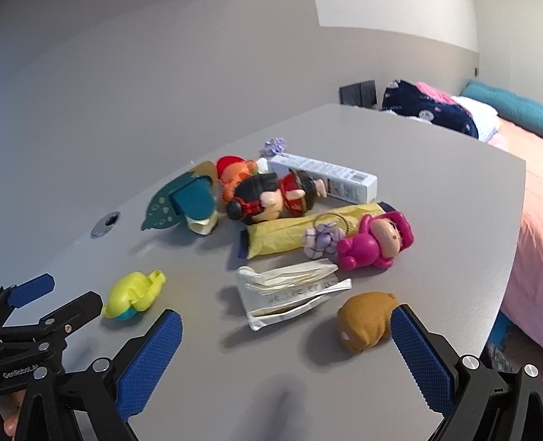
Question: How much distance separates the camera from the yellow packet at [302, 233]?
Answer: The depth of the yellow packet at [302, 233] is 22 centimeters.

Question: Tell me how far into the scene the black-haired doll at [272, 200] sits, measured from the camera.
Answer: The depth of the black-haired doll at [272, 200] is 24 centimeters.

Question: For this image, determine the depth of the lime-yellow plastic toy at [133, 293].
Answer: The lime-yellow plastic toy at [133, 293] is at a depth of 20 centimeters.

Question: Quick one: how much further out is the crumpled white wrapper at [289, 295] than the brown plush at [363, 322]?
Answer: The additional distance from the camera to the crumpled white wrapper at [289, 295], beyond the brown plush at [363, 322], is 4 centimeters.

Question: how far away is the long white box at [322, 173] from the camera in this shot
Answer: The distance from the camera to the long white box at [322, 173] is 28 centimeters.

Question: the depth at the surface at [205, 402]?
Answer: The distance from the camera to the surface at [205, 402] is 14 centimeters.

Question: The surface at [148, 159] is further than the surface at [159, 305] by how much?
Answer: Measured from the camera, the surface at [148, 159] sits behind the surface at [159, 305] by 19 centimeters.

